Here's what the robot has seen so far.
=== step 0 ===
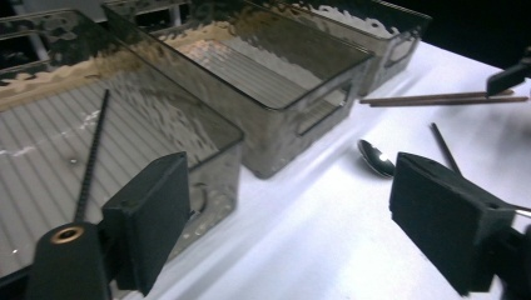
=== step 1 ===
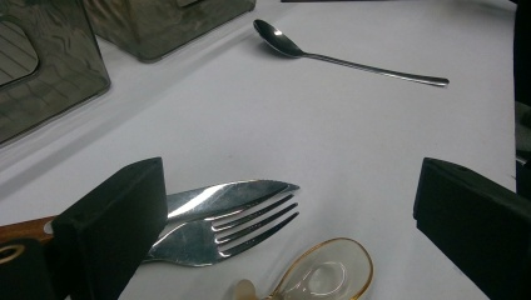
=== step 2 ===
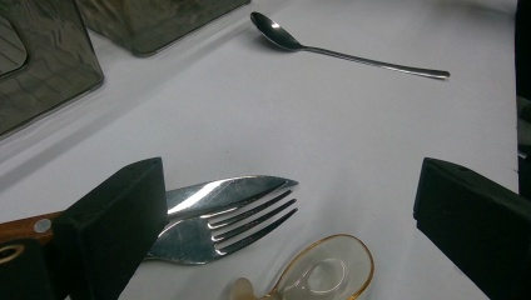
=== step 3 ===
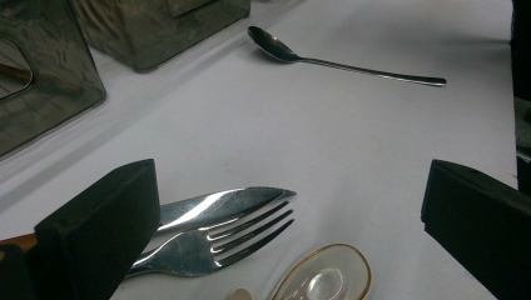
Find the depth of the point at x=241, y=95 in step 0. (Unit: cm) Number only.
19.6

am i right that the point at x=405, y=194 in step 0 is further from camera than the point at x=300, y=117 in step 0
no

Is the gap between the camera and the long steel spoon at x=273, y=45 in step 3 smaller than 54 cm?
yes

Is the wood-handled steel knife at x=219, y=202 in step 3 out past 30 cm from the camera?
no

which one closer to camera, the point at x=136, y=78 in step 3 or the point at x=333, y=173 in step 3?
point at x=333, y=173 in step 3

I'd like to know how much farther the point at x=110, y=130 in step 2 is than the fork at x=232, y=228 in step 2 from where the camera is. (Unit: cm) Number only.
2.9

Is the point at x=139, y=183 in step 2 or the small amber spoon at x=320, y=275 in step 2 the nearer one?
point at x=139, y=183 in step 2

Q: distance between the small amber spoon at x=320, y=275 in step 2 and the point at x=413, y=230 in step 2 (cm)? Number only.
6.1

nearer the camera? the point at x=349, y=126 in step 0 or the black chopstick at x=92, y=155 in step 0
black chopstick at x=92, y=155 in step 0

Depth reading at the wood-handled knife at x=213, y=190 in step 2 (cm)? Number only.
14.3

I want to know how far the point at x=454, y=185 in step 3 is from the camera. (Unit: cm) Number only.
6.8

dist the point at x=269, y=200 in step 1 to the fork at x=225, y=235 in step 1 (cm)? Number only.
3.1

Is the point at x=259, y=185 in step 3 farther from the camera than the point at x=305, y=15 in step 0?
no

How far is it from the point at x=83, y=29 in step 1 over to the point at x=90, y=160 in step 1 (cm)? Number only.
7.5

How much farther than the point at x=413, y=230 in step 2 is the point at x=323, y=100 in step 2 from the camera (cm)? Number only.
5.8

